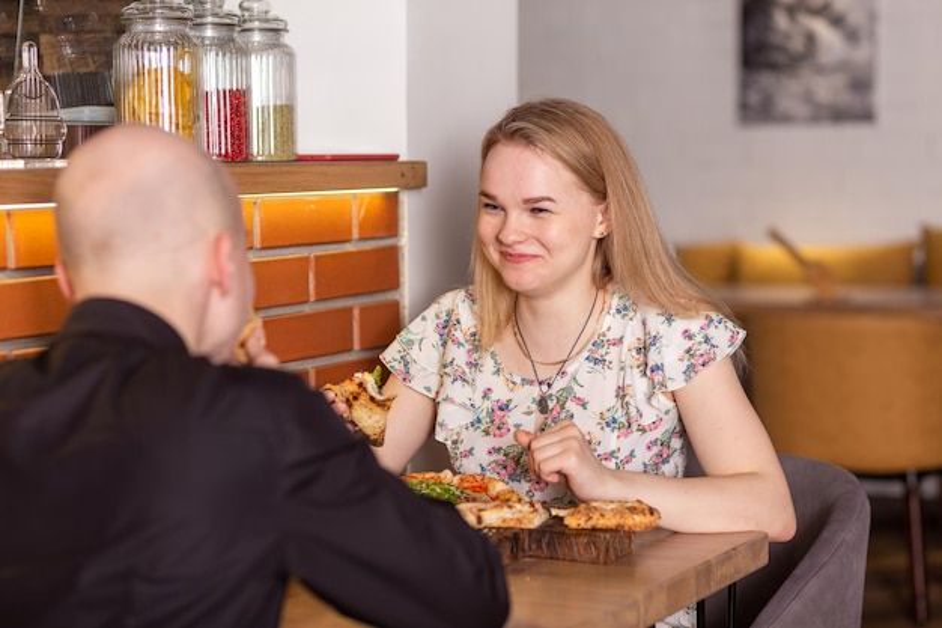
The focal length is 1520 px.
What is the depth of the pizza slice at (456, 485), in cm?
226.8
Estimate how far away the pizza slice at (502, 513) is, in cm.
206.8
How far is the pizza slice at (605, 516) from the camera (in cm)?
205.7
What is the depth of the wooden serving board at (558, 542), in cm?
200.0
